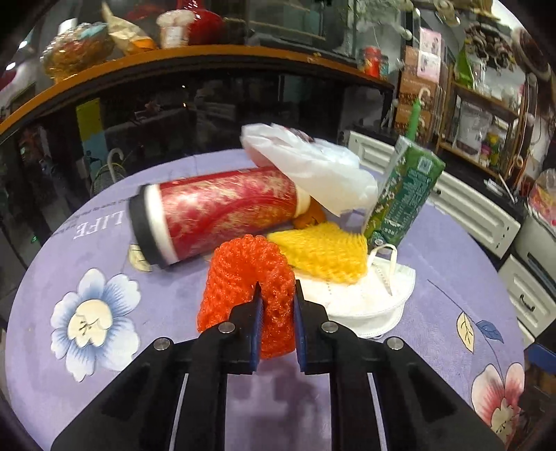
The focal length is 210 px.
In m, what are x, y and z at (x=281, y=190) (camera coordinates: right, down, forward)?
(0.003, -0.043, 0.210)

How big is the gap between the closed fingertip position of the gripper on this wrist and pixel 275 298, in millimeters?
27

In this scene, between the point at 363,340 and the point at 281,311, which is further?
the point at 281,311

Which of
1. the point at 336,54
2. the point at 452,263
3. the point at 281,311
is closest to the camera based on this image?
the point at 281,311

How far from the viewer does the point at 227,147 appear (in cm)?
169.3

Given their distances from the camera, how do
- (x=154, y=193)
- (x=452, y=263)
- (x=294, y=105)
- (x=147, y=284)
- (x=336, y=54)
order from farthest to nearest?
(x=294, y=105) → (x=336, y=54) → (x=452, y=263) → (x=147, y=284) → (x=154, y=193)

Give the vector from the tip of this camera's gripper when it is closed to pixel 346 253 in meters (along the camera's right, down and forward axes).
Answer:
(0.060, -0.017, 0.050)

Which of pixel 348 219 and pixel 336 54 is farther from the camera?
pixel 336 54

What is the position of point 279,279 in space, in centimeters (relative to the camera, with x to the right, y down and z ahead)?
(0.0, 2.3, 10.6)

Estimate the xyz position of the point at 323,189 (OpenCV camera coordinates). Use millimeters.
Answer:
(41, -40, 192)

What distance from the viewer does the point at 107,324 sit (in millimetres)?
141

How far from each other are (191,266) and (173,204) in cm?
7.5

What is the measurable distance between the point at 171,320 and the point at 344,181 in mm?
199

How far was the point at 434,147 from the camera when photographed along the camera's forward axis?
2.233 ft

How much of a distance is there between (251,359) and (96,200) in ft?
1.460

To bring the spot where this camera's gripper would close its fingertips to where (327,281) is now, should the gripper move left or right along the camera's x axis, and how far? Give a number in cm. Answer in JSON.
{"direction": "right", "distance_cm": 4.2}

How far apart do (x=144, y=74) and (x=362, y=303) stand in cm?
63.5

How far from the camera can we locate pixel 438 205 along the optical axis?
0.607 meters

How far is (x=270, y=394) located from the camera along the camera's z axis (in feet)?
0.392

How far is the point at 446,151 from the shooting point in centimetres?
65.5

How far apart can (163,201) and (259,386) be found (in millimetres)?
166

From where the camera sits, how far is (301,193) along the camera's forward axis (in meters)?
0.221

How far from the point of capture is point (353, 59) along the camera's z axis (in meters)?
0.701

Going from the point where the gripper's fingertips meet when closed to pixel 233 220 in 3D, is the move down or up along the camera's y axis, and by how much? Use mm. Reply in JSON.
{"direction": "up", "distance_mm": 46}

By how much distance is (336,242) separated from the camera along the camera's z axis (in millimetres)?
201

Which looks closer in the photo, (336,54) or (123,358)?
(123,358)

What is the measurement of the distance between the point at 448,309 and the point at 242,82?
84.27 inches
